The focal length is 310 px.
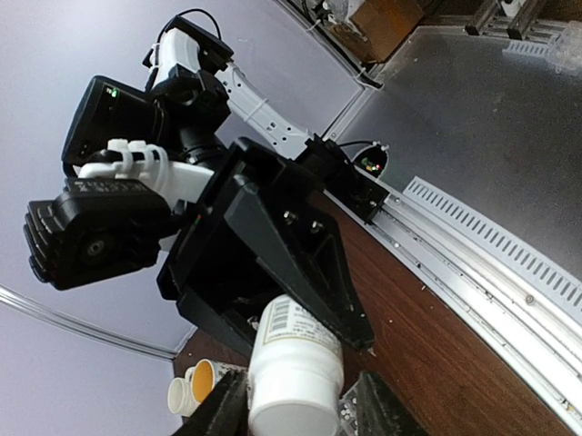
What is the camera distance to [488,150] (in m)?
0.408

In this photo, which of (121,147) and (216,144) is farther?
(216,144)

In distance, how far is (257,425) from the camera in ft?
0.257

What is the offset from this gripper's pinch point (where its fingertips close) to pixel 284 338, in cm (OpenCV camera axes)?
(-0.6, -1.5, 0.6)

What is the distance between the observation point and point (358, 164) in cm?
62.4

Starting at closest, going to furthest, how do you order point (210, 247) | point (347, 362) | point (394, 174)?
point (210, 247)
point (347, 362)
point (394, 174)

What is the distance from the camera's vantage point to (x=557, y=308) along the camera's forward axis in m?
0.257

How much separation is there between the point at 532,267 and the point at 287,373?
1.185 feet

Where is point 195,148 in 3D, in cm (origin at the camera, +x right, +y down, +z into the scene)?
(-6.9, -5.2, 19.1)

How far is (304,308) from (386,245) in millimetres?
397

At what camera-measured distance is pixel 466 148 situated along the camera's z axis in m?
0.441

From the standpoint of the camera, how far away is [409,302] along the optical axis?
41.3cm

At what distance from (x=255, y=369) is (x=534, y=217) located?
39.8 centimetres

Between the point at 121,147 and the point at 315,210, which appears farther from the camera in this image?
the point at 315,210

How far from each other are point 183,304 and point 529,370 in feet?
1.177

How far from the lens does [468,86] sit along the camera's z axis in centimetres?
48.2

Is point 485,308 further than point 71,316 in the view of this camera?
No

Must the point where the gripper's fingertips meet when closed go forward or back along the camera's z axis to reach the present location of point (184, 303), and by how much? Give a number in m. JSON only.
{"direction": "forward", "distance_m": 0.050}

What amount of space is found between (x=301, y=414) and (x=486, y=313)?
343 millimetres

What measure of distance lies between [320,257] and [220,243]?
4.8cm

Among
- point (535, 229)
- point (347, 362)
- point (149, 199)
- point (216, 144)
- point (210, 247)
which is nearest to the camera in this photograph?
point (149, 199)

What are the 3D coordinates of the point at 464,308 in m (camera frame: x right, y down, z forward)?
(0.216, 0.106, 0.352)

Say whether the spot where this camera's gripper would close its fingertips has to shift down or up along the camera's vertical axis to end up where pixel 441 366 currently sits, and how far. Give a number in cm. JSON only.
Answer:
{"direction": "down", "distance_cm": 12.6}

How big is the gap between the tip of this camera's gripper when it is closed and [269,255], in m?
0.051

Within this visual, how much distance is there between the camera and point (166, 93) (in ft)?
0.695

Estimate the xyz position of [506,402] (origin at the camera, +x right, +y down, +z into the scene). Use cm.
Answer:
(23.7, 20.1, 25.5)

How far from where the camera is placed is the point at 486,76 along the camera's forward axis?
45.8cm
